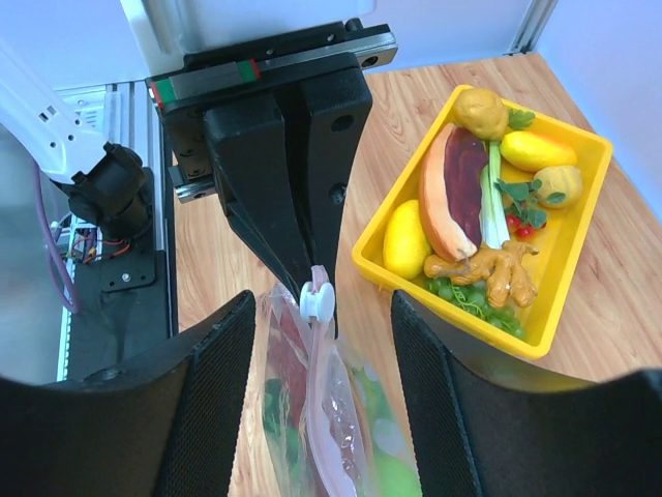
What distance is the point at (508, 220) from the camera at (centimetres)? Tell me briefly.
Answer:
56.2 centimetres.
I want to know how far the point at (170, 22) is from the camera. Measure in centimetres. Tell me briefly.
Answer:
I'd say 9.3 centimetres.
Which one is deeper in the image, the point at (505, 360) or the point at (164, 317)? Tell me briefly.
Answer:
It would be the point at (164, 317).
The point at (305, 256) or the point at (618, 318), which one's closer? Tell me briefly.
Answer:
The point at (305, 256), I think.
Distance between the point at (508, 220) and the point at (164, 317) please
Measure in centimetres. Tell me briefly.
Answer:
It's about 48.2 centimetres.
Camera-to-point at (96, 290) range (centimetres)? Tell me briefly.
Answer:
Around 52.0 centimetres.
